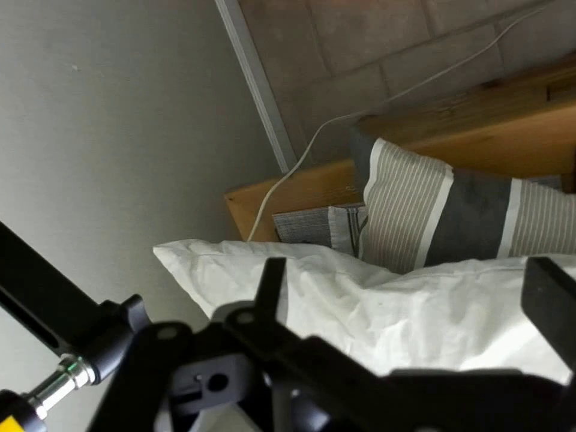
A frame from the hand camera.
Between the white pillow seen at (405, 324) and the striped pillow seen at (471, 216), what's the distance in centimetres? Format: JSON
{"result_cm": 14.3}
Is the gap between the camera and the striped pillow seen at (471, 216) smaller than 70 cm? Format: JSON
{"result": true}
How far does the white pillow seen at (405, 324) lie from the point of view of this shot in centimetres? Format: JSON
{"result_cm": 37.8}
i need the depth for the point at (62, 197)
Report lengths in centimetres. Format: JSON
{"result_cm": 86.4}
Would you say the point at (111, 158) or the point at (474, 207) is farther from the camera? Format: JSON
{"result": "point at (111, 158)"}
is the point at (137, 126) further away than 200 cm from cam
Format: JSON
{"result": false}
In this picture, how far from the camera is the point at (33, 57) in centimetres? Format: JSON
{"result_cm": 84.4}
